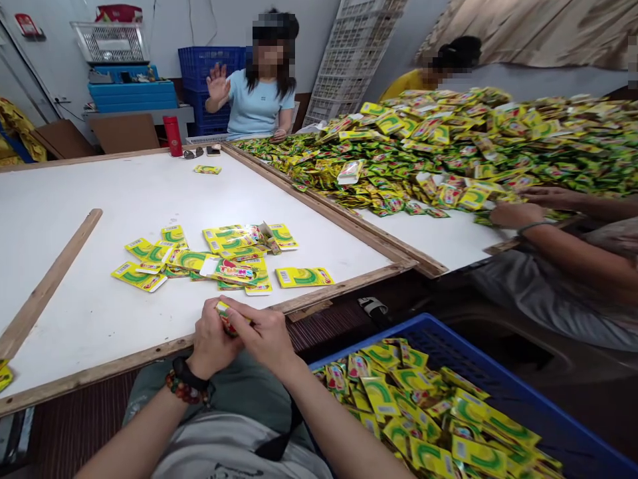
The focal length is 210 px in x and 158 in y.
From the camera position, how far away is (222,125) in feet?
6.415

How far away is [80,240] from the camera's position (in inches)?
13.47

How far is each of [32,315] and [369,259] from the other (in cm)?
77.2

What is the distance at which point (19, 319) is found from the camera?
181mm

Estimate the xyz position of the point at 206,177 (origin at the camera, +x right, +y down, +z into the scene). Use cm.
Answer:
(-44.0, -35.4, 78.0)

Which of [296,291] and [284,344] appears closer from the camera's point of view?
[284,344]

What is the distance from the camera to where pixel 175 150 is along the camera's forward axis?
832mm

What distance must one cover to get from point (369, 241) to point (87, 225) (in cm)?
78.8

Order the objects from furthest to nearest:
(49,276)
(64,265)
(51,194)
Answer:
(51,194), (64,265), (49,276)

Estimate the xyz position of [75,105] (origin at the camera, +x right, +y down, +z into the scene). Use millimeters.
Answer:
(-2166, -1749, 1214)

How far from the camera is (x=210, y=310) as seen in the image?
10.49 inches

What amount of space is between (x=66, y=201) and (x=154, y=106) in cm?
178.3

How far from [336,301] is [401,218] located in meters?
0.706

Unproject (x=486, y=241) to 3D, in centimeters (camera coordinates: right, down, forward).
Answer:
(41.3, 0.8, 84.3)

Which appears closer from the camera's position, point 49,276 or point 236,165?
point 49,276

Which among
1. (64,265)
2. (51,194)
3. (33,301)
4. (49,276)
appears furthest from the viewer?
(51,194)

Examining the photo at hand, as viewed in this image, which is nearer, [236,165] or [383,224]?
[383,224]

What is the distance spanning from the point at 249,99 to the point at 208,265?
4.154ft

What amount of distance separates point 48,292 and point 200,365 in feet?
1.243

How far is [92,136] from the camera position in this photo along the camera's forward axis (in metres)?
1.408

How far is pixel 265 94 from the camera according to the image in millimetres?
1095

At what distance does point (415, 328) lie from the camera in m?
0.970

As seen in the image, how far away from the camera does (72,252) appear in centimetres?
31.5
